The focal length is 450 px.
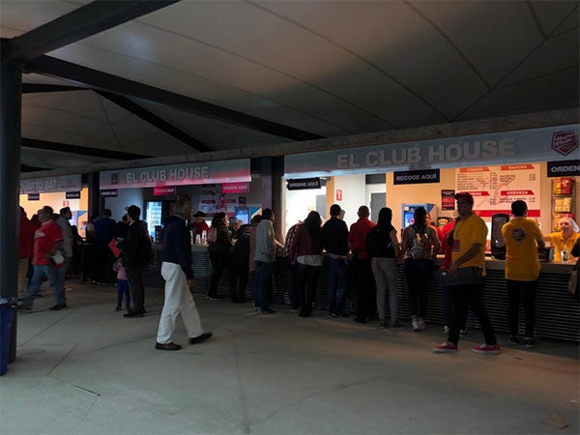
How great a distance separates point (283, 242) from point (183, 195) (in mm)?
3237

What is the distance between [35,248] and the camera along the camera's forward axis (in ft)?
23.7

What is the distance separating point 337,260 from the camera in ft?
22.4

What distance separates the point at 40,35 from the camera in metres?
4.36

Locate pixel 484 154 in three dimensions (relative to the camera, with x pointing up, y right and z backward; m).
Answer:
(0.82, 2.53, -5.87)

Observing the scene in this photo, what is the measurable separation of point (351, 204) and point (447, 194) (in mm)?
2515

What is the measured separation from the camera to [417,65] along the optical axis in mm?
5922

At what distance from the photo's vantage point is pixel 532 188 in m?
8.62

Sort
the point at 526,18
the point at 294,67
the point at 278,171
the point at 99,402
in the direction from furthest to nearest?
the point at 278,171
the point at 294,67
the point at 526,18
the point at 99,402

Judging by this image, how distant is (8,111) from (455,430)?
496 cm

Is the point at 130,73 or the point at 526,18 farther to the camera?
the point at 130,73

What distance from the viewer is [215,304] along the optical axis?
26.1ft

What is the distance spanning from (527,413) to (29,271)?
9.97 meters

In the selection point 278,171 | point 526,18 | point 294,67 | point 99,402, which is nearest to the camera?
point 99,402

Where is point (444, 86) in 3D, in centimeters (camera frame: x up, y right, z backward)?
(193, 227, -666)

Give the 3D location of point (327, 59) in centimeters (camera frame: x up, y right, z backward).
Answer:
(201, 47, -576)

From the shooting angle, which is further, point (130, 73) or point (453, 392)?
point (130, 73)

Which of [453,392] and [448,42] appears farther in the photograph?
[448,42]

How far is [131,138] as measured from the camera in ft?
37.1

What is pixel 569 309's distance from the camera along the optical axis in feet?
17.8

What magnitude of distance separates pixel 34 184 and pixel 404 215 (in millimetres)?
10856

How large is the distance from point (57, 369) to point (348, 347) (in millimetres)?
3051

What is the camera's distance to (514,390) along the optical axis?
3889 millimetres
